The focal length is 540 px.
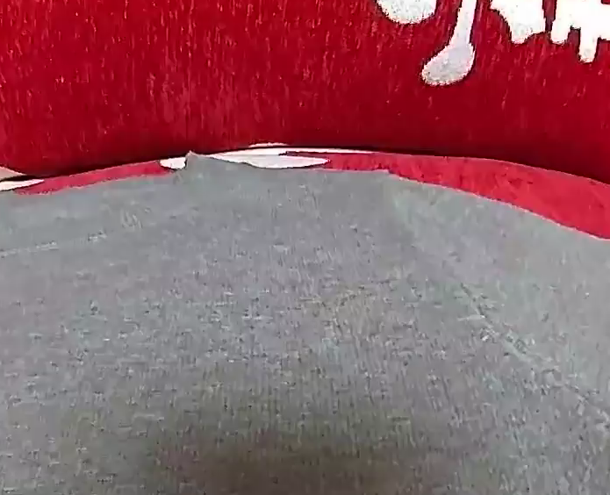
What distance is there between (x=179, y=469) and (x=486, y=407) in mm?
82

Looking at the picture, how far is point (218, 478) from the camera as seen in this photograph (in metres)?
0.116

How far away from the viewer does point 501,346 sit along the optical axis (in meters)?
0.157

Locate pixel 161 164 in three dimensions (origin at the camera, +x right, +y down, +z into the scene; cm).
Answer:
(-9.0, -5.6, 33.6)

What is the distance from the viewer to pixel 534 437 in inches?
4.92

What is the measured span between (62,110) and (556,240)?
0.291 metres

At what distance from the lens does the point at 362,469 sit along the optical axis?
0.118 m

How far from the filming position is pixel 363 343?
15.8 centimetres

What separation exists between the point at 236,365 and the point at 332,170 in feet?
0.487

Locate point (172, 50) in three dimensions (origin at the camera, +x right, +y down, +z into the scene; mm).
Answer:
(-75, -121, 301)

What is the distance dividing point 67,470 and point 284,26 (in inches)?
10.33

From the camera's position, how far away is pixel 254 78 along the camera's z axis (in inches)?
12.45

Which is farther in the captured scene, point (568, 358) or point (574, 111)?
point (574, 111)

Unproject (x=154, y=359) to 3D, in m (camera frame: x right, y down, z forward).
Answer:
(-0.045, 0.032, 0.154)

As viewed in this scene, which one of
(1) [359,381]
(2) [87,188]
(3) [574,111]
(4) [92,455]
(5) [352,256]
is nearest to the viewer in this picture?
(4) [92,455]

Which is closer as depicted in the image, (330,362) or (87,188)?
(330,362)

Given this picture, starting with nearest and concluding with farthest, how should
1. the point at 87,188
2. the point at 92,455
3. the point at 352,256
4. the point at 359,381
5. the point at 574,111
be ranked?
the point at 92,455, the point at 359,381, the point at 352,256, the point at 87,188, the point at 574,111

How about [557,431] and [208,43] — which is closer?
[557,431]

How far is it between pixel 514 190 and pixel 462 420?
20.6 cm

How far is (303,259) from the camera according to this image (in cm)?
20.2

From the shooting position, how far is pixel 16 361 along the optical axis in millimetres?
156

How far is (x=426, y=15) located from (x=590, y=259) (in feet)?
0.561

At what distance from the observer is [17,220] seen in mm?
261
